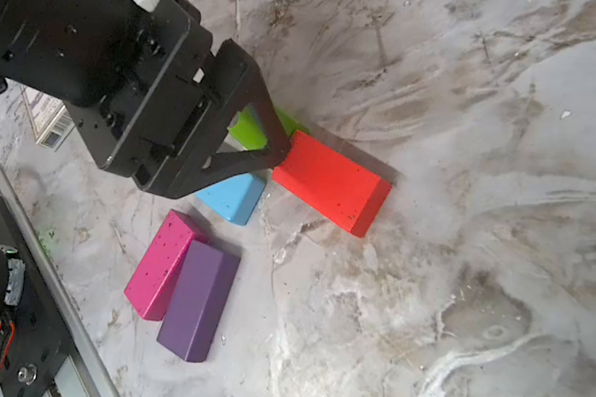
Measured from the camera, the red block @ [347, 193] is 239mm away.
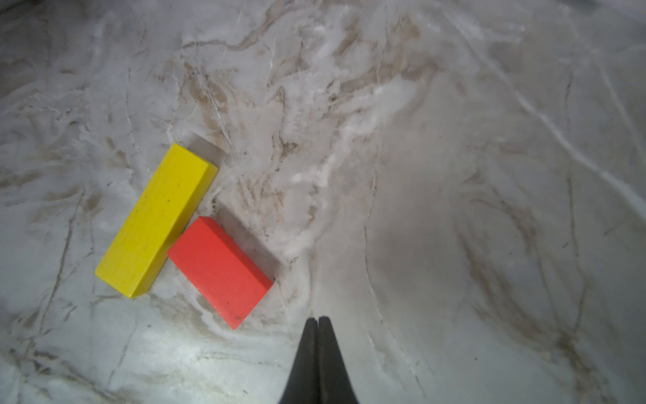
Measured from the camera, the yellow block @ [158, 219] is 141mm away.
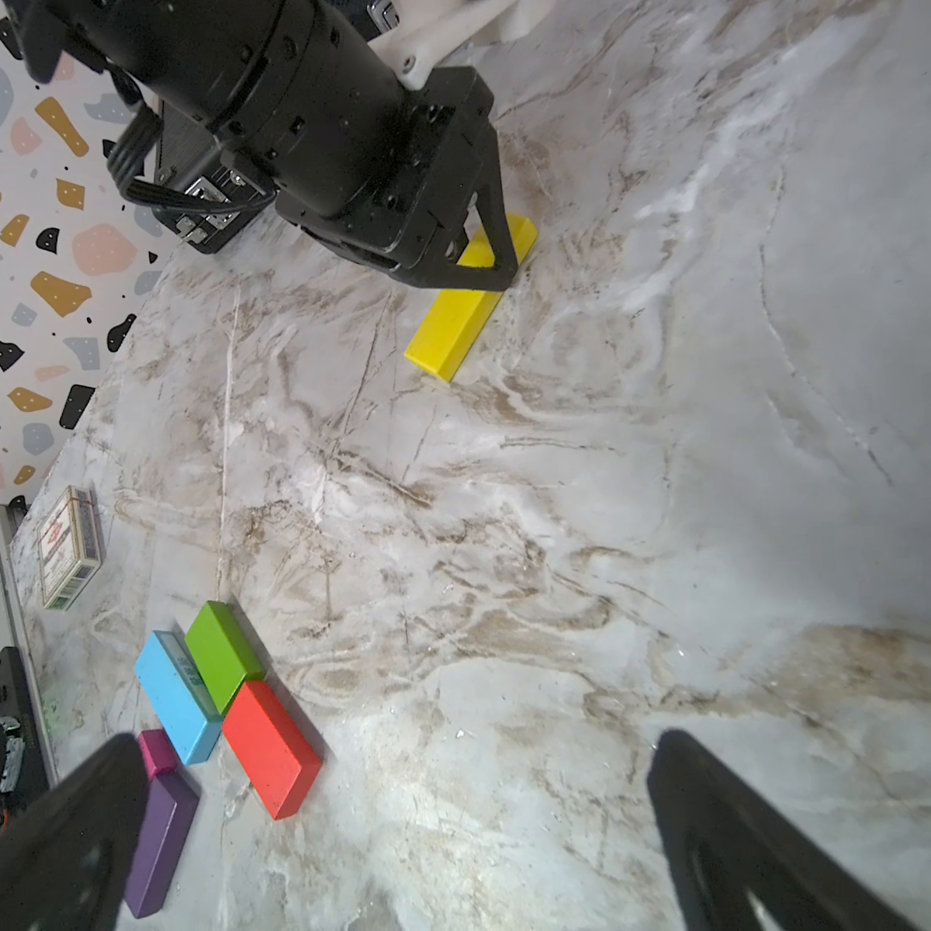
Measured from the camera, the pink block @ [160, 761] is 320mm away.
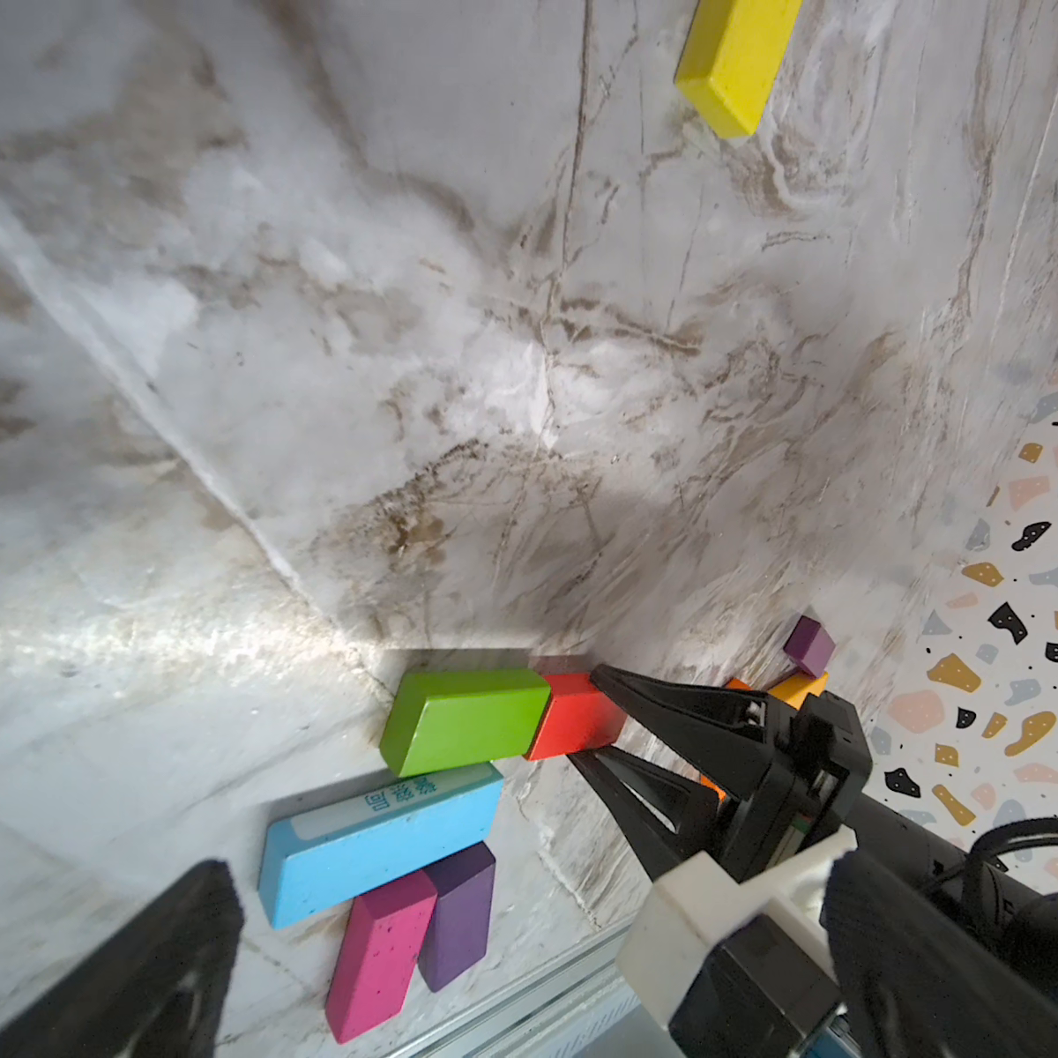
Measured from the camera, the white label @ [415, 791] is 212mm away.
